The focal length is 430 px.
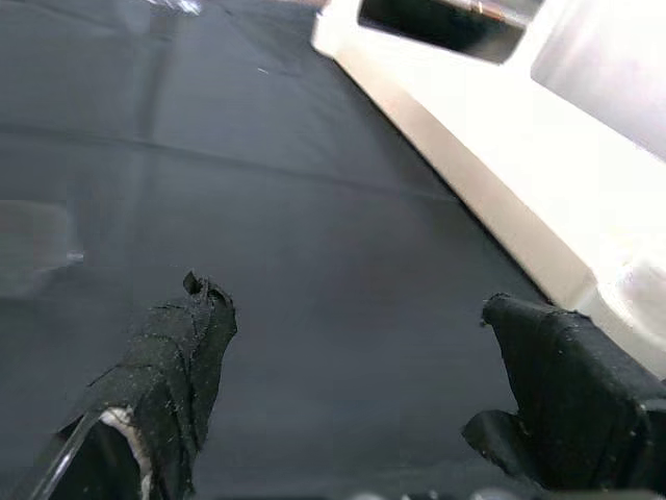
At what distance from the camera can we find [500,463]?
78 millimetres

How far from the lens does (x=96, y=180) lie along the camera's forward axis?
0.730 ft

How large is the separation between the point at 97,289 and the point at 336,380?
0.341 feet

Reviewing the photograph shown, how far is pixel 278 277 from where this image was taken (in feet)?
0.666

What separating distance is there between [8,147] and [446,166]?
11.48 inches

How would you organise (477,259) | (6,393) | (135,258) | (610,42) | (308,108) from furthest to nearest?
(610,42)
(308,108)
(477,259)
(135,258)
(6,393)

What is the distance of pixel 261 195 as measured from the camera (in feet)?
0.829

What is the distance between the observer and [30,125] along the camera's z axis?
0.241m

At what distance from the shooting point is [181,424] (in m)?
0.071

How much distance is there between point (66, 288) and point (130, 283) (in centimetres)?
2.3

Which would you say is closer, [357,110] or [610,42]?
[357,110]

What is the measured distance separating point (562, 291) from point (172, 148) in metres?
0.258

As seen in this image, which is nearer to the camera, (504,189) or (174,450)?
(174,450)

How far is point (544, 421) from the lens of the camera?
0.079m

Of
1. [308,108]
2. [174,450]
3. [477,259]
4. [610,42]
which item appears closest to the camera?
[174,450]

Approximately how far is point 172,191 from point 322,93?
9.11 inches

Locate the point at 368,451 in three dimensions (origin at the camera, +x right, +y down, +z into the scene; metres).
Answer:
(0.011, 0.072, 0.149)

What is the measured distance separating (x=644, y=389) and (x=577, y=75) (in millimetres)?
792

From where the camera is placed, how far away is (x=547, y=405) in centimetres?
7.9

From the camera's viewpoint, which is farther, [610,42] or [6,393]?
[610,42]

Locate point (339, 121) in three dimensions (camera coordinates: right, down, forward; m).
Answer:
(0.002, -0.112, 0.374)

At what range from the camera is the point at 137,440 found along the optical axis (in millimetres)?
60

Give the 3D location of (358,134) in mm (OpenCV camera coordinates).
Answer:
(18, -97, 365)
